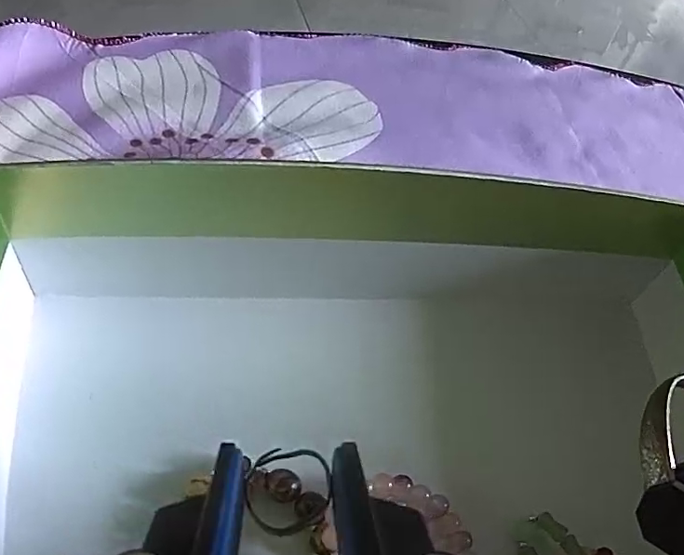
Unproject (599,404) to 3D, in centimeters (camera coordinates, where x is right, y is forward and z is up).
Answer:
(11.0, 22.1, -5.2)

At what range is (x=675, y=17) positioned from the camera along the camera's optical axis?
6.008 feet

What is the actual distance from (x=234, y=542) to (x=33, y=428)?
122 millimetres

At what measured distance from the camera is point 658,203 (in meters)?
0.193

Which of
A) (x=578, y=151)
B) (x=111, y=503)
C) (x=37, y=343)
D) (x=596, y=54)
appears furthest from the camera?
(x=596, y=54)

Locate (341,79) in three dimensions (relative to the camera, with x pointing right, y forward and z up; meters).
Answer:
(0.001, 0.314, 0.113)

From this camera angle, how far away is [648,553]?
0.187 metres

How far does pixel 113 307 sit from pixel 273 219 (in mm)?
74

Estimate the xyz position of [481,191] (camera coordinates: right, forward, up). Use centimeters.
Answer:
(4.5, 18.0, 2.8)

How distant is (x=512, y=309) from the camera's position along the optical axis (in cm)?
23.8

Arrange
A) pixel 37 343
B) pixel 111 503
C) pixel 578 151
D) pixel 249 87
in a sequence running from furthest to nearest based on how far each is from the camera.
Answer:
pixel 578 151 → pixel 249 87 → pixel 37 343 → pixel 111 503

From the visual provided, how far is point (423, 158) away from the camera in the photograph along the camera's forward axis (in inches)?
11.34

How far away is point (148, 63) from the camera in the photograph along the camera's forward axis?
29.3 cm

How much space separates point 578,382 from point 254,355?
0.135m

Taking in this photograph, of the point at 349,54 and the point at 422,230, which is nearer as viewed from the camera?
the point at 422,230

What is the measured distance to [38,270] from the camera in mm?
184

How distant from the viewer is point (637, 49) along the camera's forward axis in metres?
1.508

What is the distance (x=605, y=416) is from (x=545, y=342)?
0.041m

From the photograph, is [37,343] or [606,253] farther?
[606,253]

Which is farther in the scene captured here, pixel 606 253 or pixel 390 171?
pixel 606 253

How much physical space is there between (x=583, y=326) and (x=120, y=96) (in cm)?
25.5

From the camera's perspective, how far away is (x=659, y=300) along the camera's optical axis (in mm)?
236

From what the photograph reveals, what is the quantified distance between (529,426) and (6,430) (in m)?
0.192
